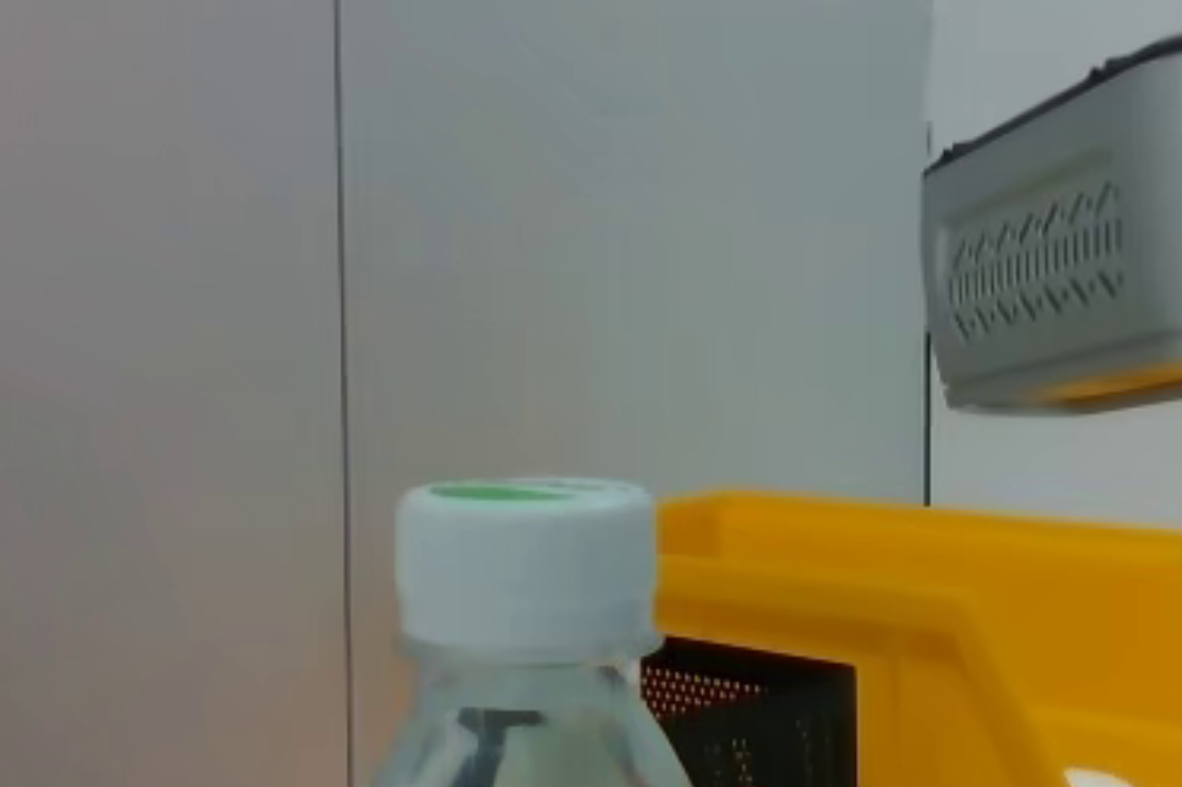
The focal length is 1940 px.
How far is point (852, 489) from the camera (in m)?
0.91
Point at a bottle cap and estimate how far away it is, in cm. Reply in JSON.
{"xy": [530, 568], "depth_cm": 22.0}
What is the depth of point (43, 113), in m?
0.55
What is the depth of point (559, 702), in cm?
22.2
